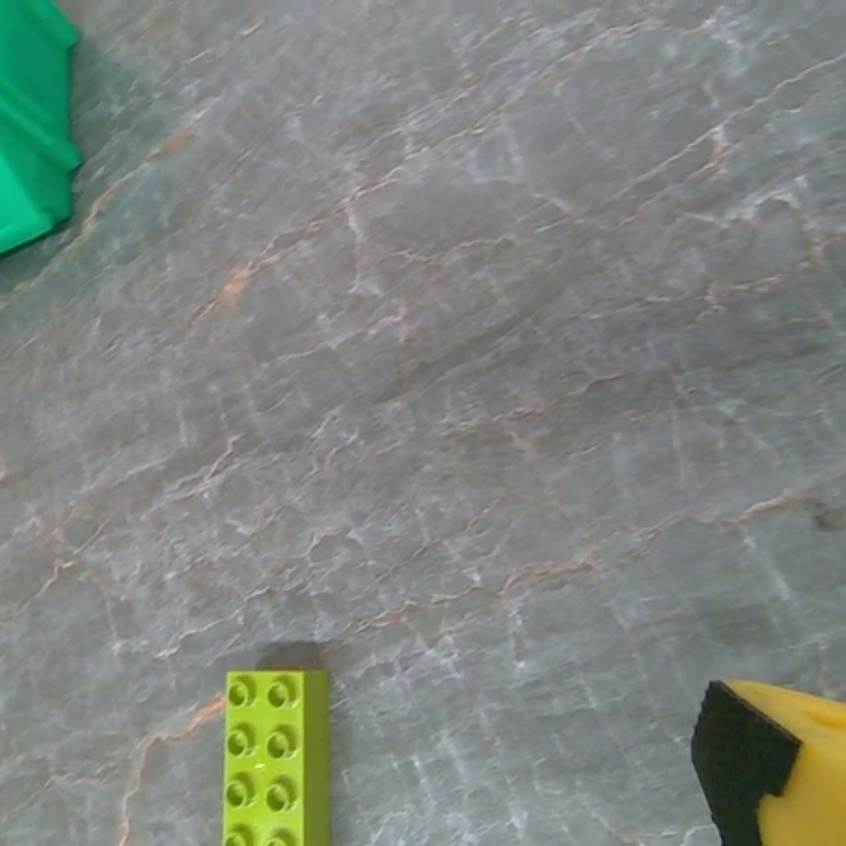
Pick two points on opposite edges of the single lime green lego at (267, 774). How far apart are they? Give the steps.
True size ≈ 3.7 cm
Opposite edges: (224, 774), (330, 774)
Apparent size = 330 - 224 = 106 px
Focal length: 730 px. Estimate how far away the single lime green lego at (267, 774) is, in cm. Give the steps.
Depth = focal length * true size / apparent size = 730 * 3.7 / 106 = 25.5 cm
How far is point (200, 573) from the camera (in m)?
0.30
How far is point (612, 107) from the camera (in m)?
0.27
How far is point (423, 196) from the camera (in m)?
0.29
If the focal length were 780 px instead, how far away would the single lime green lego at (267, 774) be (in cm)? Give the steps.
Depth = focal length * true size / apparent size = 780 * 3.7 / 106 = 27.2 cm
